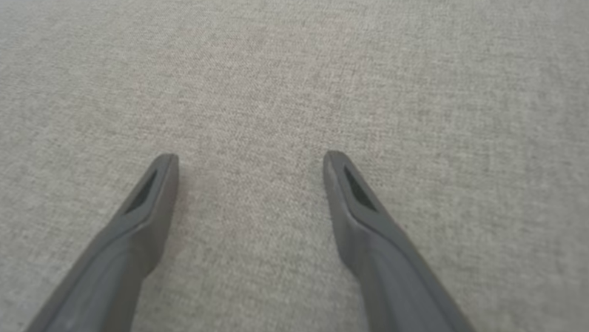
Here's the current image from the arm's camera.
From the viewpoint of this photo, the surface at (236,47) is 0.155 m away.
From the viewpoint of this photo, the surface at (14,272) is 0.094 m away.
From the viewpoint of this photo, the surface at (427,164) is 0.102 m away.
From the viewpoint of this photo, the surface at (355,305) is 0.082 m away.
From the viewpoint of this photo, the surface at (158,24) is 0.178 m away.
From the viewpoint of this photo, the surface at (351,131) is 0.113 m away.
